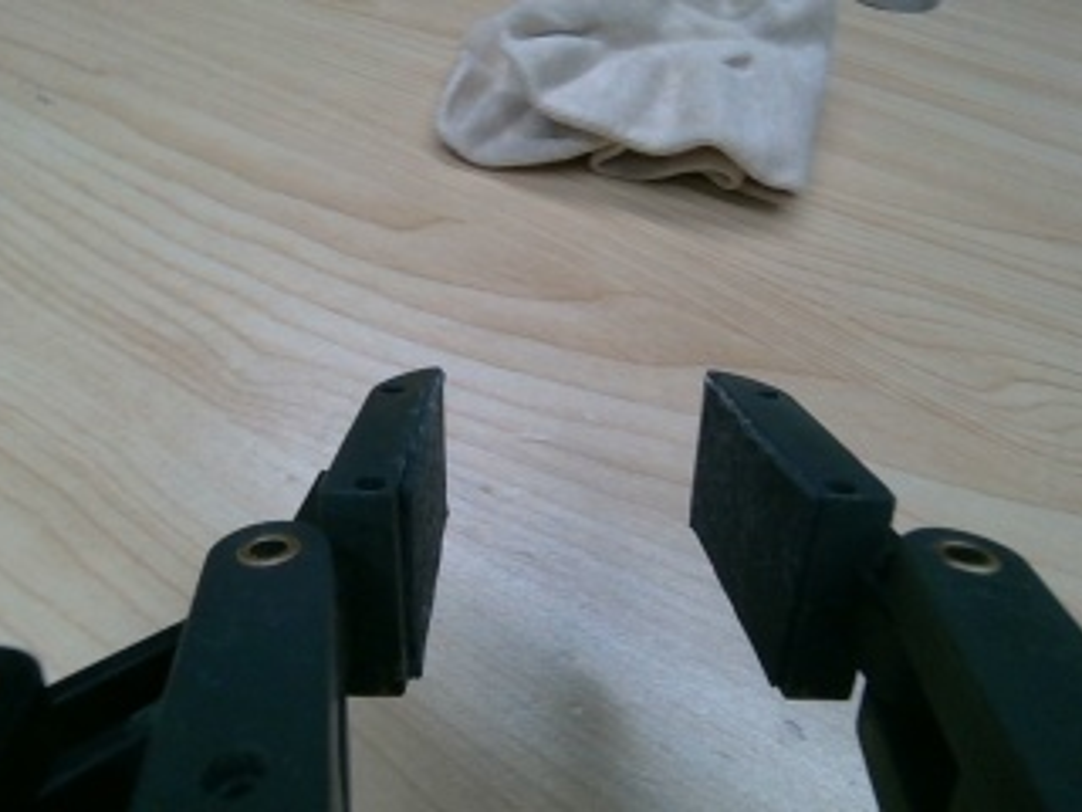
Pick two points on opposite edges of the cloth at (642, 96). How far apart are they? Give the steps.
Actual size ~ 11.3 cm
Edges: (444, 96), (819, 96)
Size in pixels = 819 - 444 = 375 px
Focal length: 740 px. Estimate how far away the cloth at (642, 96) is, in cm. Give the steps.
Distance from the camera = focal length * actual size / size in pixels = 740 * 11.3 / 375 = 22.3 cm
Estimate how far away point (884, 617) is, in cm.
7.0
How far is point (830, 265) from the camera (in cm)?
20.4
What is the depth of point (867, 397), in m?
0.176
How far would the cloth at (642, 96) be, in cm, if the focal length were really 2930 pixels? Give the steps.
Distance from the camera = focal length * actual size / size in pixels = 2930 * 11.3 / 375 = 88.3 cm
